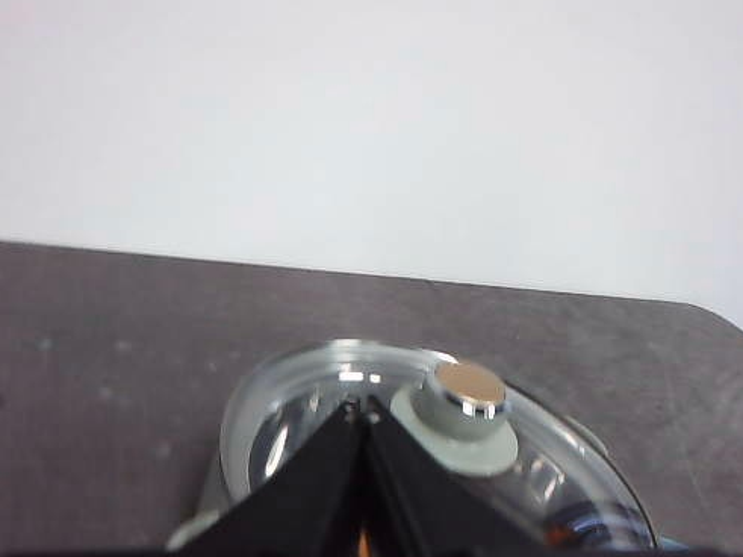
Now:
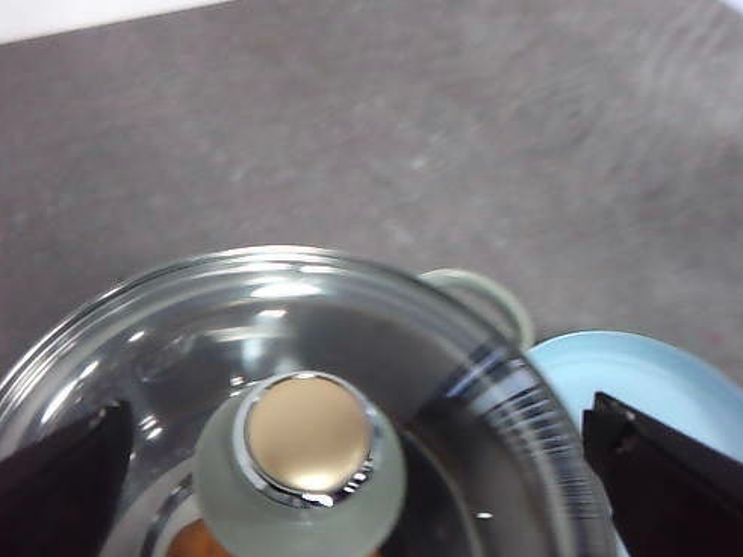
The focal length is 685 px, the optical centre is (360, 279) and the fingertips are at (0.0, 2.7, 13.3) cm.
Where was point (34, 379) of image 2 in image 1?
[270, 382]
